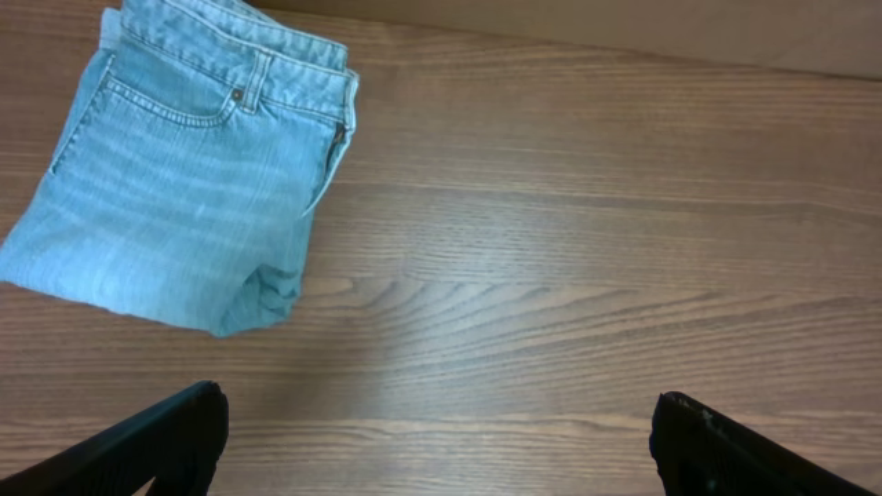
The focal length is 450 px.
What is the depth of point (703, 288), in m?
0.46
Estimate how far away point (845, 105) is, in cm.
51.6
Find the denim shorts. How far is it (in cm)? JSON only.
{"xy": [160, 233], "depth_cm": 34.0}
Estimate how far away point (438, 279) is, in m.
0.42
